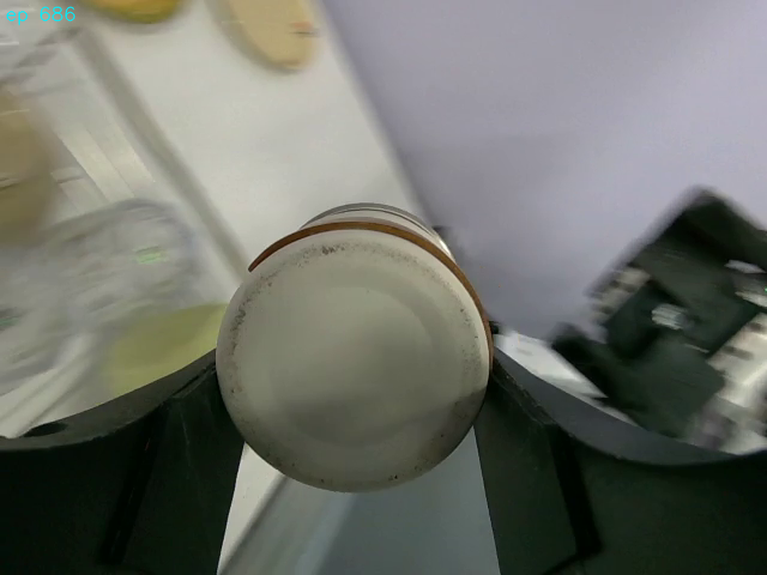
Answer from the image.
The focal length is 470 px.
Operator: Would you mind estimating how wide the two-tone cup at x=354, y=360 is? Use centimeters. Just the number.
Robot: 6.4
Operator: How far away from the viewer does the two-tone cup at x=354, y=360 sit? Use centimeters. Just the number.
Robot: 10.9
